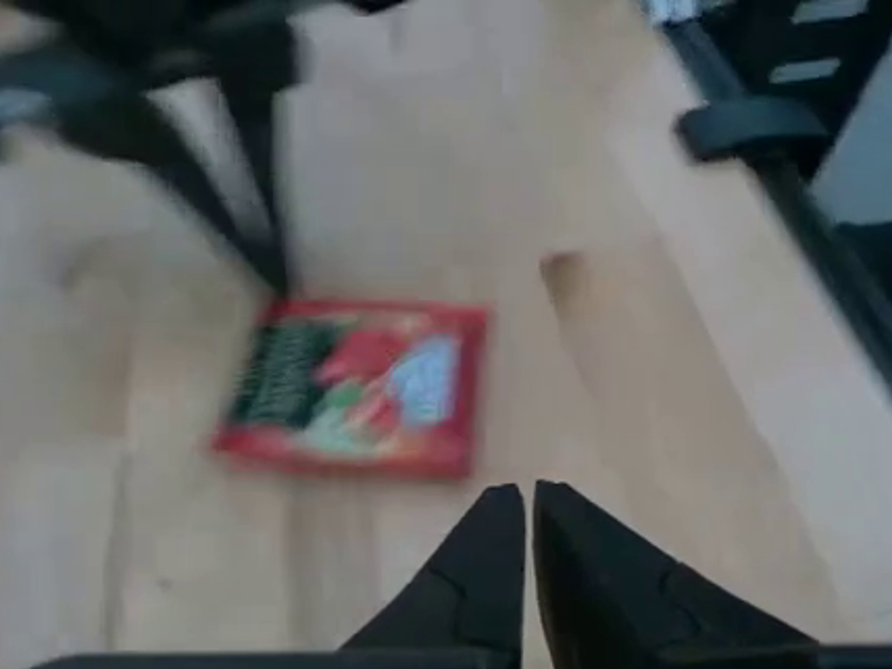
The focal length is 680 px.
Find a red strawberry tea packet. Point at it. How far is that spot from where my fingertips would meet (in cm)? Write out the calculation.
Where the fingertips would meet: pixel (520, 499), depth ≈ 11.0 cm
Red strawberry tea packet: pixel (361, 376), depth ≈ 21.4 cm
Forward = object depth - fingertip depth = 21.4 - 11.0 = 10.4 cm
Right of the fingertips ≈ -4.1 cm
Down from the fingertips ≈ -2.1 cm
Straight-line distance = sqrt(forward^2 + right^2 + down^2) = sqrt(10.4^2 + (-4.1)^2 + (-2.1)^2) = 11.4 cm
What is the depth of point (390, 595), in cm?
17.5
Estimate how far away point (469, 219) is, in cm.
25.2
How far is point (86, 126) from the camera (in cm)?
17.6
